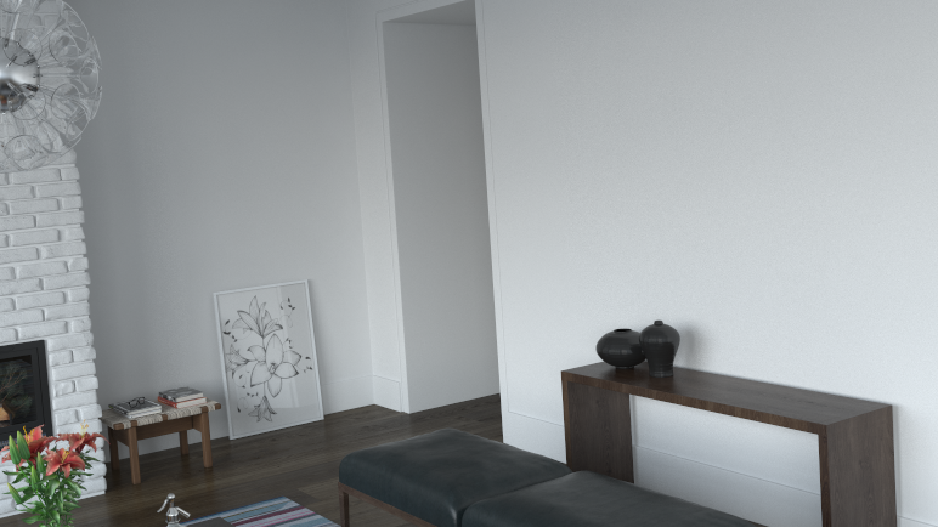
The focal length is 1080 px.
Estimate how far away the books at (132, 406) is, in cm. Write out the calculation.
Endpoints: (109, 405), (161, 411)
Actual span ≈ 28.5 cm
Span in pixels = √((161 - 109)² + (411 - 405)²) = 52 px
Depth = focal length × actual span / span in pixels = 1080 × 28.5 / 52 = 591.9 cm
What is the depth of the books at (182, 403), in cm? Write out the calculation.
Endpoints: (160, 403), (207, 401)
Actual span ≈ 26.3 cm
Span in pixels = √((207 - 160)² + (403 - 401)²) = 47 px
Depth = focal length × actual span / span in pixels = 1080 × 26.3 / 47 = 604.3 cm
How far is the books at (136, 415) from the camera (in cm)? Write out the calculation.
Endpoints: (118, 415), (161, 410)
Actual span ≈ 23.3 cm
Span in pixels = √((161 - 118)² + (415 - 410)²) = 43 px
Depth = focal length × actual span / span in pixels = 1080 × 23.3 / 43 = 585.2 cm
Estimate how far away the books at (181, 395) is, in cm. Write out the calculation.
Endpoints: (158, 400), (202, 392)
Actual span ≈ 25.4 cm
Span in pixels = √((202 - 158)² + (400 - 392)²) = 45 px
Depth = focal length × actual span / span in pixels = 1080 × 25.4 / 45 = 609.6 cm
